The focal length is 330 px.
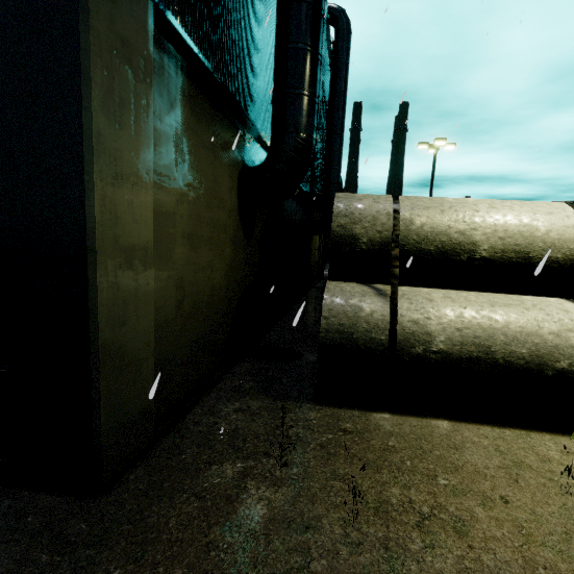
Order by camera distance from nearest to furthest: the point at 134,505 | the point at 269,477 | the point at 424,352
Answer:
the point at 134,505 → the point at 269,477 → the point at 424,352

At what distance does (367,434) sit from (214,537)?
2.48m

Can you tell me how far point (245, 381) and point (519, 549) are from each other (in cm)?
452

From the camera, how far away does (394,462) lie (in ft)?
13.3

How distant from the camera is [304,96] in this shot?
686 centimetres

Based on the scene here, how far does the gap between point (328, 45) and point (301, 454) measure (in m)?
24.3

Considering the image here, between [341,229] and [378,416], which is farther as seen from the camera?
[341,229]

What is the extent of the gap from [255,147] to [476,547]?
8.30m

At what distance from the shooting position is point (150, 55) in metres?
3.73

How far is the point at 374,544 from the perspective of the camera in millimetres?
2876

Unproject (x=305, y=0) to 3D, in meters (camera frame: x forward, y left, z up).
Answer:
(6.63, -0.38, 5.53)

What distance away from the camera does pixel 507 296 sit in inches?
220

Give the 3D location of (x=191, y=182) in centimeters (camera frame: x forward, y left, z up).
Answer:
(524, 146, 158)

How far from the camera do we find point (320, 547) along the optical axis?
2.84 m

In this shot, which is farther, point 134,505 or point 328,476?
point 328,476

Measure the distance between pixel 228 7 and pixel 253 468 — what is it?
7.47m

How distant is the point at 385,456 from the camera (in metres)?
4.14

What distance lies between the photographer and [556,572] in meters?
2.64

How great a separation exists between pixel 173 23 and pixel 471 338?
226 inches

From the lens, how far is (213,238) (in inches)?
244

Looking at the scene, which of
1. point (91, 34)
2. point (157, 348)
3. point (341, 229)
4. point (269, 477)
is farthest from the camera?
point (341, 229)

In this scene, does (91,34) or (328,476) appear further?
(328,476)

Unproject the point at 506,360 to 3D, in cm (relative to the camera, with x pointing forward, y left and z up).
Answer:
(486, -334, -113)
